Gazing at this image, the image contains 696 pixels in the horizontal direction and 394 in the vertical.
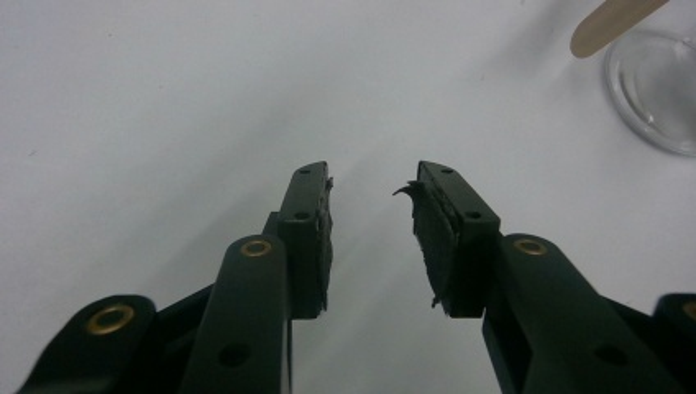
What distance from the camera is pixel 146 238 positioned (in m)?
0.139

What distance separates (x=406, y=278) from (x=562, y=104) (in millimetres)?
121

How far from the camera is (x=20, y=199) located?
13.6 cm

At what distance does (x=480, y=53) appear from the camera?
0.588 ft

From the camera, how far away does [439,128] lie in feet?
0.546

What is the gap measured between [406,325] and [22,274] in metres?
0.146

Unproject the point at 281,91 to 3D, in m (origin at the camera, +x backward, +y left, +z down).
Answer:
(-0.161, 0.030, -0.048)

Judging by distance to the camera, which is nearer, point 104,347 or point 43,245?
point 104,347

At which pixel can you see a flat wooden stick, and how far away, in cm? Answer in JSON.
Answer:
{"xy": [613, 25], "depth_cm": 14.7}

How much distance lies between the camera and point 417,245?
152mm

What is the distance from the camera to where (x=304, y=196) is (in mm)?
88

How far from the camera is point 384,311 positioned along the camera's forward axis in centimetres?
14.4

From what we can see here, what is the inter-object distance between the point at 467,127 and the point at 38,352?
19.2cm

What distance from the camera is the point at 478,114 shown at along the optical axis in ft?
0.561

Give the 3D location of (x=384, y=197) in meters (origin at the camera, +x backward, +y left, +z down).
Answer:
(-0.155, -0.016, 0.000)

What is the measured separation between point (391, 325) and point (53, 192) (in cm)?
14.3

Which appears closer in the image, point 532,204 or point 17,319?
point 17,319

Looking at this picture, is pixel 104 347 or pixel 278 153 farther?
pixel 278 153
